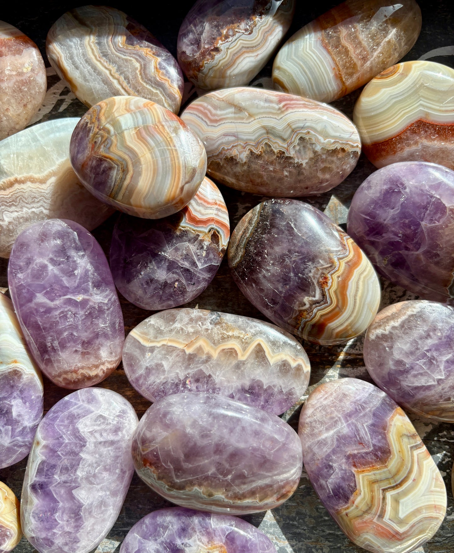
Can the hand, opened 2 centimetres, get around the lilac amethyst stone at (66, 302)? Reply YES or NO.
NO

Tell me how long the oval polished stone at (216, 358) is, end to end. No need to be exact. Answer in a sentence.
The overall length of the oval polished stone at (216, 358) works out to 6 centimetres.

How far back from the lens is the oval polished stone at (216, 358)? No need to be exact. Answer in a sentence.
The depth of the oval polished stone at (216, 358) is 21 centimetres.

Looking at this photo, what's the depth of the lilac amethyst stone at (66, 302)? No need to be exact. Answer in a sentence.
The lilac amethyst stone at (66, 302) has a depth from the camera of 21 centimetres.

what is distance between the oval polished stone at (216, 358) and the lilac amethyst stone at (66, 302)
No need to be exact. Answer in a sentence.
The real-world distance between the oval polished stone at (216, 358) and the lilac amethyst stone at (66, 302) is approximately 5 centimetres.

